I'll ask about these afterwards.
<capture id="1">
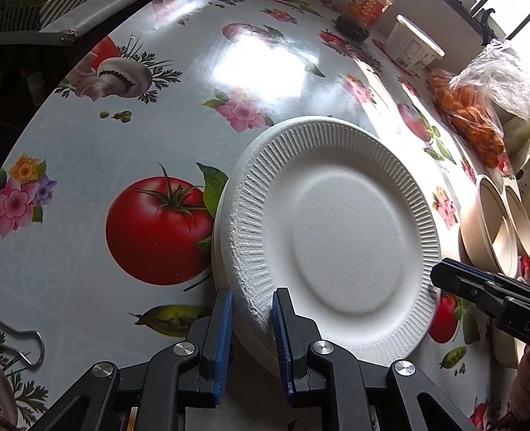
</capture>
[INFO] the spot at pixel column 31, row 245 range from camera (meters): 0.113
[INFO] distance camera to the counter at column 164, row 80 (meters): 0.196
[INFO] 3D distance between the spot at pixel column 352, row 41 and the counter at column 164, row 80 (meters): 0.359
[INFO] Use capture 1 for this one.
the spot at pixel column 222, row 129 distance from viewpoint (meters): 0.193
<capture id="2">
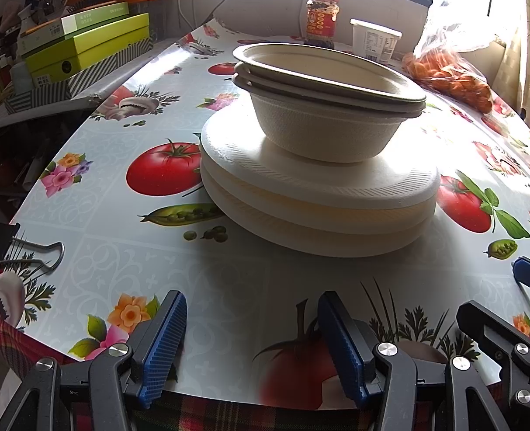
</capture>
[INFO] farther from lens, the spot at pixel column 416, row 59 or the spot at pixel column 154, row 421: spot at pixel column 416, row 59
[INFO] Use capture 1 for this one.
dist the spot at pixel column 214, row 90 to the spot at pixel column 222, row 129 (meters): 0.046
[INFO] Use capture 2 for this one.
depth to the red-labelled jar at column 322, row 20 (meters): 0.432
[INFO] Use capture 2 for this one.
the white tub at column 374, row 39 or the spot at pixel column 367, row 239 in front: spot at pixel column 367, row 239
